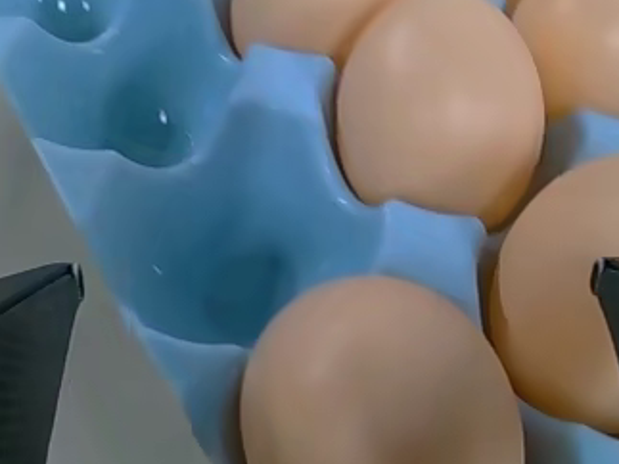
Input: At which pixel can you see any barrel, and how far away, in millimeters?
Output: can't see any barrel
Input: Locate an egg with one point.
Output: 380,438
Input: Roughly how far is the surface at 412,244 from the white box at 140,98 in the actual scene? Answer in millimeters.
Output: not in this picture
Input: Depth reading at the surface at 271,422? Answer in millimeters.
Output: 110
